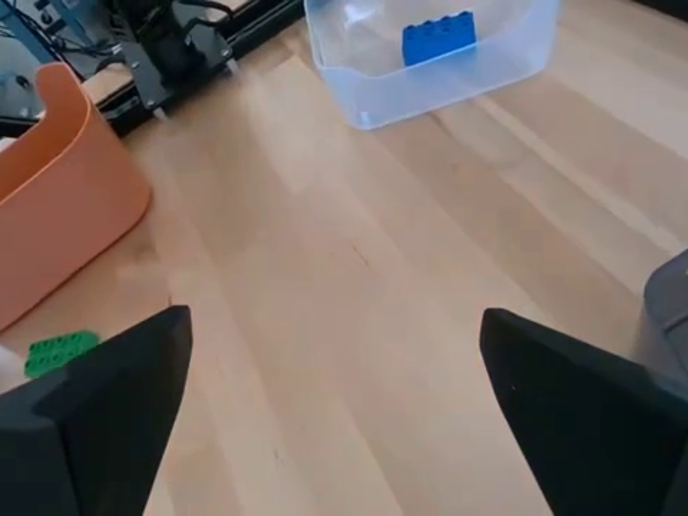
Sweeping right in the camera image, does the gripper travel toward or away from the green block at (53, 351)? Answer: Away from.
To move the green block at (53, 351) onto the spot of the blue block at (432, 37) by the shortest path, which way does it go in the image, right or left? Answer: Right.
If the left side of the image is trimmed away right up to the gripper, is the blue block at (432, 37) removed? Answer: No.
